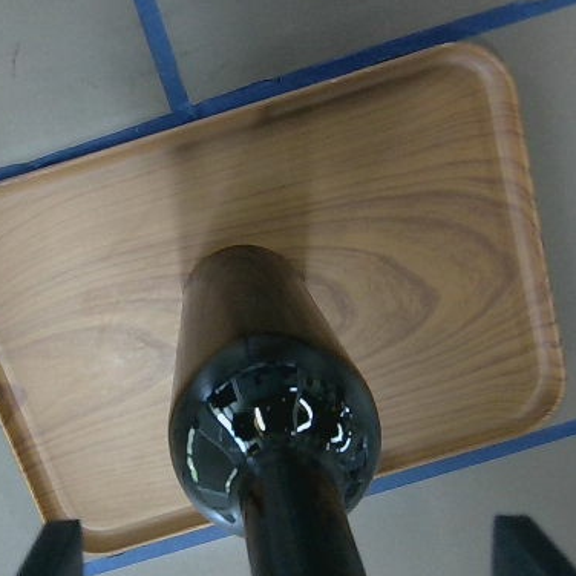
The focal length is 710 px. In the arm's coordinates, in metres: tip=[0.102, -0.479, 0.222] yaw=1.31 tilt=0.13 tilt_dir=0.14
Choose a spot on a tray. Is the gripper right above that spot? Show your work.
Tray: pixel (382, 175)
Going straight down, the gripper lands at: (259, 430)
Offset right in the image ≈ 0.081 m
Offset up in the image ≈ 0.060 m
Image right, in the arm's axes = (cos(yaw), sin(yaw)) = (cos(1.31), sin(1.31)) = (0.258, 0.966)
Image up, in the arm's axes = (-sin(yaw), cos(yaw)) = (-0.966, 0.258)
Move = offset right · image right + offset up · image up = 0.081 · (0.258, 0.966) + 0.060 · (-0.966, 0.258) = (-0.037, 0.094) m
New position = tip + move = (0.102, -0.479) + (-0.037, 0.094) = (0.065, -0.385) m
Distance to move = √((-0.037)² + 0.094²) = 0.101 m
Lined up (within 0.02 m)? 0.101 ≥ 0.02, so no
